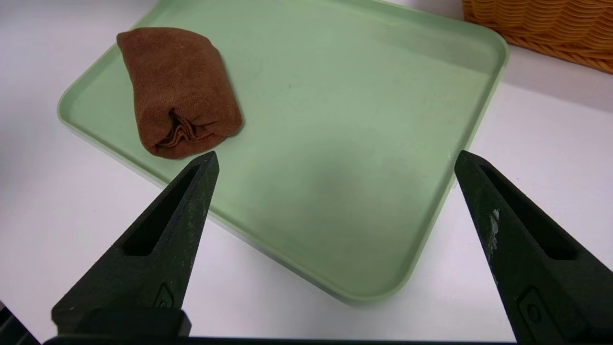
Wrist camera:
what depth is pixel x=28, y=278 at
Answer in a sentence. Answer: Pixel x=28, y=278 sits 25.5 centimeters from the camera.
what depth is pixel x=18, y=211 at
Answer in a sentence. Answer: Pixel x=18, y=211 sits 28.6 centimeters from the camera.
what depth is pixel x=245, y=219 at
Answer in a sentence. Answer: Pixel x=245, y=219 sits 24.8 centimeters from the camera.
